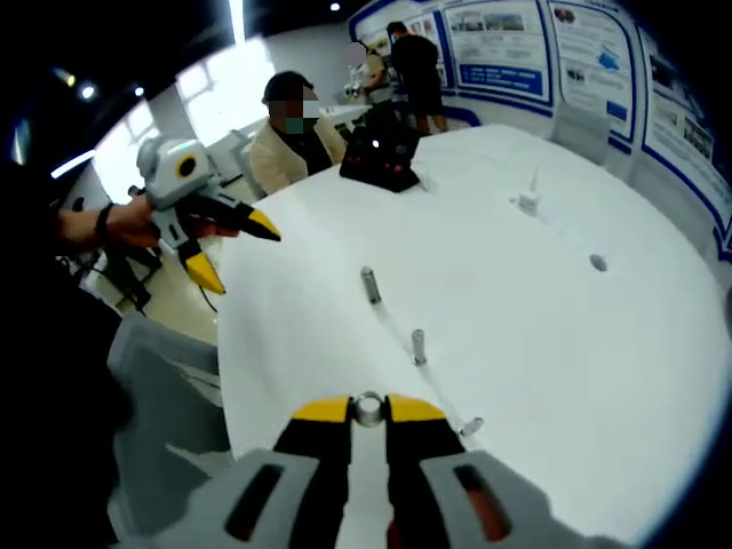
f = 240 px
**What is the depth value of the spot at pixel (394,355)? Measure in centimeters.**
25.5 cm

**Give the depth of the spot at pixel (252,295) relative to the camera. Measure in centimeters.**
36.7 cm

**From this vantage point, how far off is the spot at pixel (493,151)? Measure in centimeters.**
57.2 cm

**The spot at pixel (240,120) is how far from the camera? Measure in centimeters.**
287.4 cm

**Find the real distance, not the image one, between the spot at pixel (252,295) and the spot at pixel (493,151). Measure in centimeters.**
73.2 cm

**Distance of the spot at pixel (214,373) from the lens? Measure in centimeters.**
29.7 cm

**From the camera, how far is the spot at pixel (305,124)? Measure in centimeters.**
75.9 cm

